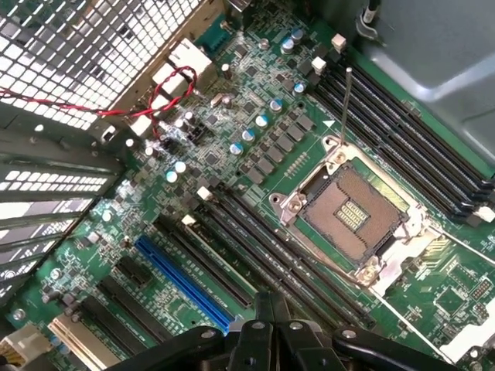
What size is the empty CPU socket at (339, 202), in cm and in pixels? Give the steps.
True size ≈ 6.8 cm
Edge pixels: (312, 178), (384, 243)
Size in pixels = √((384 − 312)² + (243 − 178)²) = 97 px
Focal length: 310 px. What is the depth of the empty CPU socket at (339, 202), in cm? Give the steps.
Depth = focal length × true size ÷ size in pixels = 310 × 6.8 ÷ 97 = 21.7 cm
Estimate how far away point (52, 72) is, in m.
0.135
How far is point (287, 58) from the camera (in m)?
0.220
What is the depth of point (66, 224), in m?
0.216
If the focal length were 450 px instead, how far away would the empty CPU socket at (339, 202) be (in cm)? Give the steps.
Depth = focal length × true size ÷ size in pixels = 450 × 6.8 ÷ 97 = 31.5 cm
